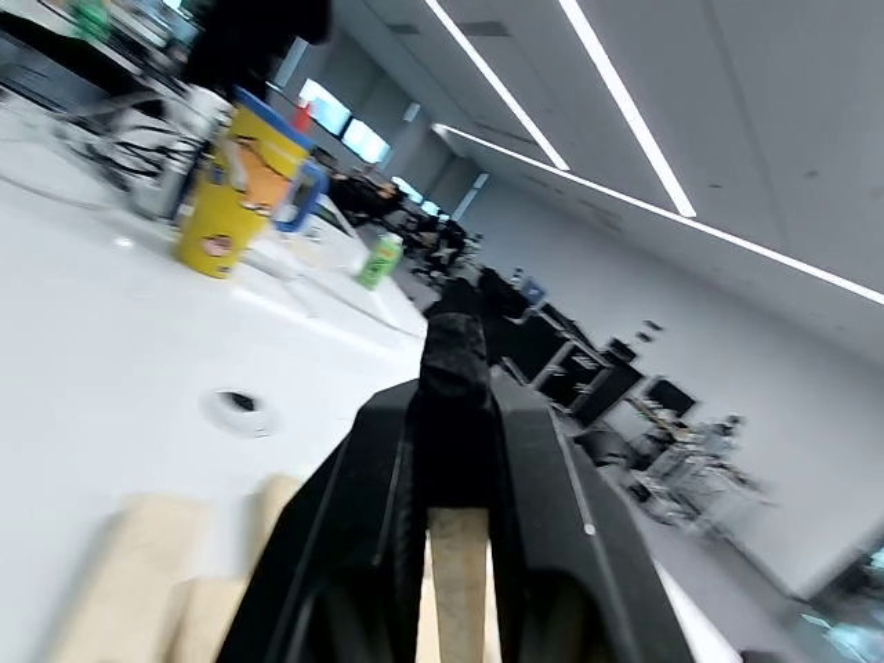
The estimated length of the yellow cup is 0.207m.
Measured from the camera, the farther of the green bottle at (384, 256) and the yellow cup is the green bottle.
distance from the yellow cup at (258, 155) to the green bottle at (384, 256) is roughly 0.495m
